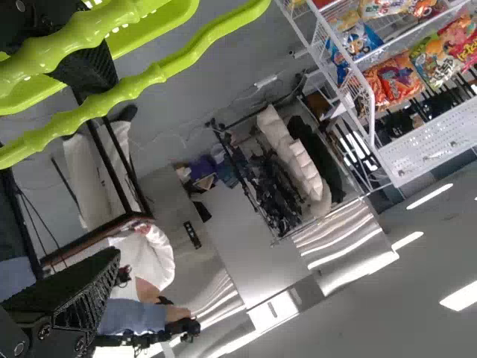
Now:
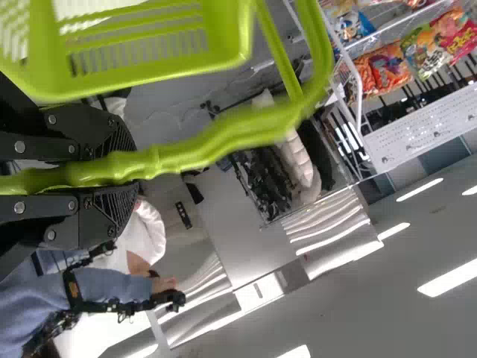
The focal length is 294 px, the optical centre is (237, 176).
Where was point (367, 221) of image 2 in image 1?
[379, 230]
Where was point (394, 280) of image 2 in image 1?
[414, 294]
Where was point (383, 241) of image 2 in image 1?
[397, 251]
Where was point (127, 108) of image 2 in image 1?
[132, 131]
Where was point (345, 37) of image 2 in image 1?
[352, 51]
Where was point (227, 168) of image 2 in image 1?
[234, 184]
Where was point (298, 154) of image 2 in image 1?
[306, 168]
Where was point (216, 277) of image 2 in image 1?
[227, 295]
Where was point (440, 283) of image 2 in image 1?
[463, 295]
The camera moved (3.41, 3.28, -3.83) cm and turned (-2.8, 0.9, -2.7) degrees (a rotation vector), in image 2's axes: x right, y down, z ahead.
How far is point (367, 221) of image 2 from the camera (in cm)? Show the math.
Same point in image 1: (379, 230)
Lens distortion: small
With the camera's turn undone = (379, 230) rotated by (2.8, -0.9, 2.7) degrees = (370, 221)
Shift in x = 370 - 367 = 3 px, too small to triangulate
Depth: about 357.1 cm
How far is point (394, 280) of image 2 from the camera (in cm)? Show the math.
Same point in image 1: (414, 294)
Lens distortion: small
With the camera's turn undone = (414, 294) rotated by (2.8, -0.9, 2.7) degrees = (399, 284)
Shift in x = 399 - 394 = 5 px, too small to triangulate
Depth: about 311.7 cm
